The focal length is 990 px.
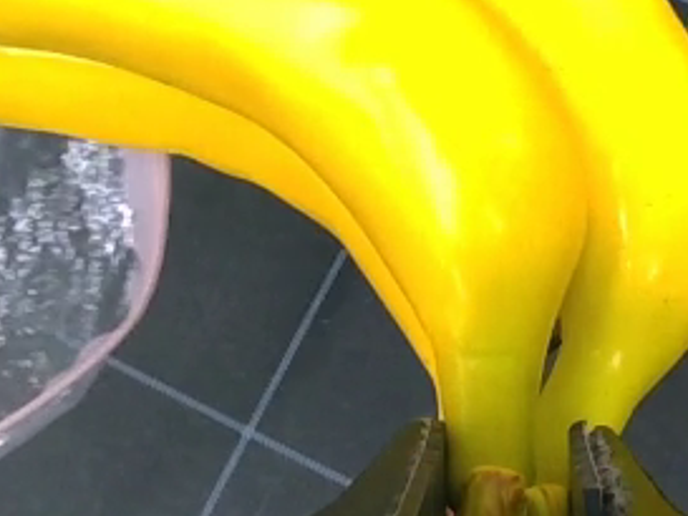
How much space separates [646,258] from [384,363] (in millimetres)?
213

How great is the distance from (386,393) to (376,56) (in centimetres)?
22.9

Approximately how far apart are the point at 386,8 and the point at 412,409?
0.230 meters

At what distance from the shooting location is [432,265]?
0.137m

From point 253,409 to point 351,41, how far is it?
24.2 cm

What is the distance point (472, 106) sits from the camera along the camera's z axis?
0.136 m

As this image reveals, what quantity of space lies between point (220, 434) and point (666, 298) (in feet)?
0.784

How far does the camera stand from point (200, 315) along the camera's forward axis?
37.4 centimetres

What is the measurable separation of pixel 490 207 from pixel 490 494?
39 millimetres

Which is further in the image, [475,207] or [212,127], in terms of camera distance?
[212,127]

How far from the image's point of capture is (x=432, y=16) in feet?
0.458

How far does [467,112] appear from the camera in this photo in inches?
5.37

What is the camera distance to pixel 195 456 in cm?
36.3

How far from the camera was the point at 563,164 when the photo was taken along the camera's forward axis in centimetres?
14.2

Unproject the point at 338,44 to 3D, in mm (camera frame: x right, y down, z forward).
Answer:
(0, -29, 138)

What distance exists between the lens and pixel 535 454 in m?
0.142

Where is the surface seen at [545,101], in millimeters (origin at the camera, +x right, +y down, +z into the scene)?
(30, -23, 144)

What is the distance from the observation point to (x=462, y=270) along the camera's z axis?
13.5cm

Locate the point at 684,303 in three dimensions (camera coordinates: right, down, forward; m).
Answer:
(0.054, 0.007, 0.151)
